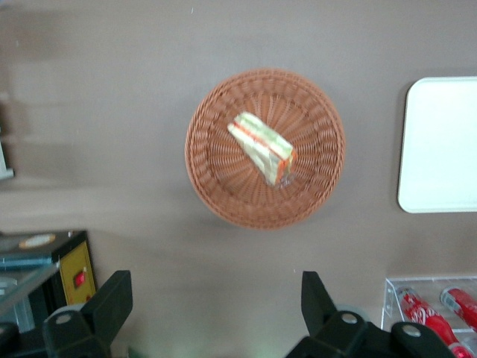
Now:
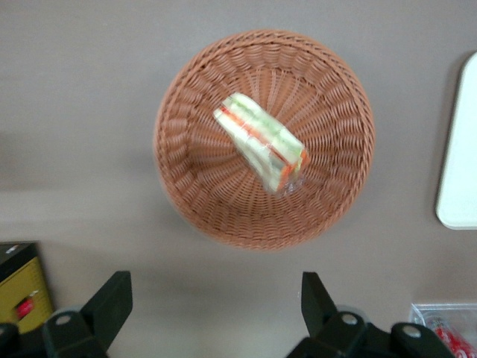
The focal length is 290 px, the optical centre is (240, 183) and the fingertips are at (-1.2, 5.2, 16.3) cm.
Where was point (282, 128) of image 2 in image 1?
[278, 135]
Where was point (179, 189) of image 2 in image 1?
[201, 183]
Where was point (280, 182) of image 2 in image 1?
[277, 174]
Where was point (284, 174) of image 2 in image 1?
[280, 167]
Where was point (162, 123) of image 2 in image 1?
[192, 134]
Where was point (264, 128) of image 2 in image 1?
[265, 136]
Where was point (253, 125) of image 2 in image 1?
[257, 134]
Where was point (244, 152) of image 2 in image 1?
[251, 154]
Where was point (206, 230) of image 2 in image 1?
[222, 215]
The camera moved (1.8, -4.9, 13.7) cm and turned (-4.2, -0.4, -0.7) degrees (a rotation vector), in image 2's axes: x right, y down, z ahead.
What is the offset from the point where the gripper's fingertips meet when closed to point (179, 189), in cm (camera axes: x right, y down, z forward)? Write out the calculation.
Same point in image 1: (201, 183)
Lens distortion: small
Without the rotation = (201, 183) rotated by (4.2, 0.4, 0.7) degrees = (203, 161)
Disparity in y = 161 − 189 = -28 px
Pixels from centre = 161 − 183 = -22 px
Depth = (focal length × move down − pixels from centre × move ahead) ÷ disparity = (290 × (-4.9) − (-22) × 13.7) ÷ (-28) = (-1421 − (-301.4)) ÷ (-28) = -1119.6 ÷ (-28) = 40.0 cm
Right of the camera = (x − centre x) × depth ÷ focal length = (179 − 240) × 40.0 ÷ 290 = -8.4 cm
Down from the camera = (y − centre y) × depth ÷ focal length = (189 − 183) × 40.0 ÷ 290 = 0.8 cm
Offset = (right, down, depth) − fingertips = (-8.4, 0.8, 40.0) − (-1.2, 5.2, 16.3) = (-7.2, -4.4, 23.7) cm
If I closed now, would that point be between the fingertips? no
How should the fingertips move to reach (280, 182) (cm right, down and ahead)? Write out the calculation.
Same point in image 1: (277, 174)
Lens distortion: small
Without the rotation = (277, 174) rotated by (4.2, 0.4, 0.7) degrees = (279, 153)
Disparity in y = 153 − 182 = -29 px
Pixels from centre = 153 − 183 = -30 px
Depth = (focal length × move down − pixels from centre × move ahead) ÷ disparity = (290 × (-4.9) − (-30) × 13.7) ÷ (-29) = (-1421 − (-411)) ÷ (-29) = -1010 ÷ (-29) = 34.8 cm
Right of the camera = (x − centre x) × depth ÷ focal length = (280 − 240) × 34.8 ÷ 290 = 4.8 cm
Down from the camera = (y − centre y) × depth ÷ focal length = (182 − 183) × 34.8 ÷ 290 = -0.1 cm
Offset = (right, down, depth) − fingertips = (4.8, -0.1, 34.8) − (-1.2, 5.2, 16.3) = (6.0, -5.3, 18.5) cm
If I closed now, would that point be between the fingertips? no
